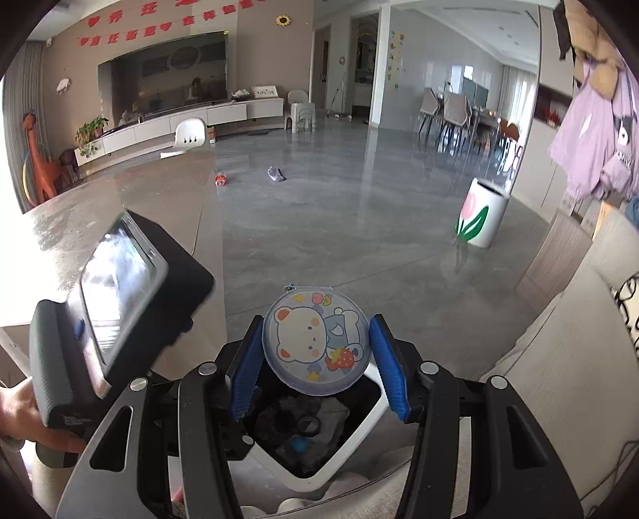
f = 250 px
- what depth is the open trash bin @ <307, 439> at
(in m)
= 0.388
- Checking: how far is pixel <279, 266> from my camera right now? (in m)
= 0.897
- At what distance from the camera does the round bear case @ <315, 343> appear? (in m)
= 0.105
